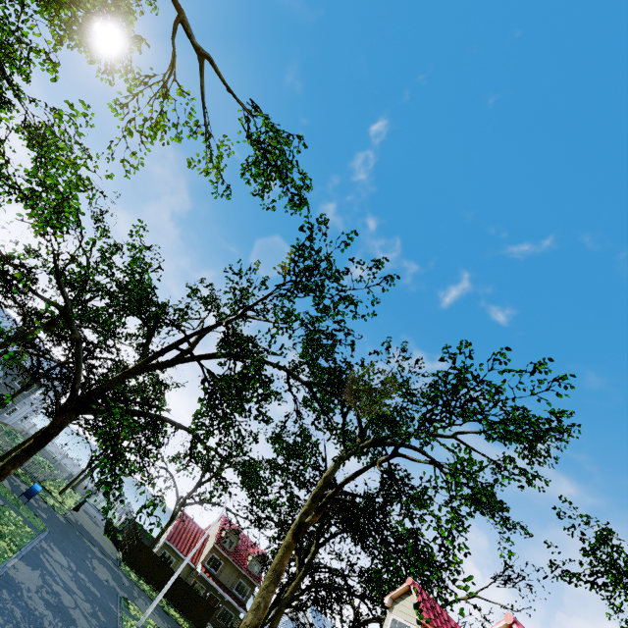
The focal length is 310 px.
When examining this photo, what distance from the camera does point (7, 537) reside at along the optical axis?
15.9 m

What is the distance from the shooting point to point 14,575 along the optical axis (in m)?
13.7

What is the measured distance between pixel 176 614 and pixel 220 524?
13.1 metres

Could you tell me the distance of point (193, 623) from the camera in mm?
33188

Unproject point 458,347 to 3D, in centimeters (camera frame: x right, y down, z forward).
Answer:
(773, 181, 1677)

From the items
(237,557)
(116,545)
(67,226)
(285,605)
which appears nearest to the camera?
(67,226)

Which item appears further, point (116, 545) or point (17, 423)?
point (17, 423)

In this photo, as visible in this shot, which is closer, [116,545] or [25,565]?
[25,565]

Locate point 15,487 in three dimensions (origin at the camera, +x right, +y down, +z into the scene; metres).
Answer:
(-23.46, 13.60, 24.66)

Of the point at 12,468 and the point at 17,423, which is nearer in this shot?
the point at 12,468

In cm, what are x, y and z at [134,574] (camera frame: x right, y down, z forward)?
(-1775, 2582, 3112)

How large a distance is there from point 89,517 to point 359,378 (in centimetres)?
3911

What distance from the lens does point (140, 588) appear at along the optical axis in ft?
95.9

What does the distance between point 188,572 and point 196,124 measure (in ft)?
160

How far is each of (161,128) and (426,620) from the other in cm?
2599

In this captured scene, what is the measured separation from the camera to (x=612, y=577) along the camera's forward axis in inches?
683

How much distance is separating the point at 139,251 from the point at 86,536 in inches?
1335

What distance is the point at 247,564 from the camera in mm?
41781

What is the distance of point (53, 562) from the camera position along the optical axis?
1816cm

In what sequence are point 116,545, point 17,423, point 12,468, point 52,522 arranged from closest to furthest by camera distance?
point 12,468
point 52,522
point 116,545
point 17,423

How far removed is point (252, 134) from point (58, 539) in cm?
3020

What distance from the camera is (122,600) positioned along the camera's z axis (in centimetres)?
2217

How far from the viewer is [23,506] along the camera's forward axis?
21.7 metres
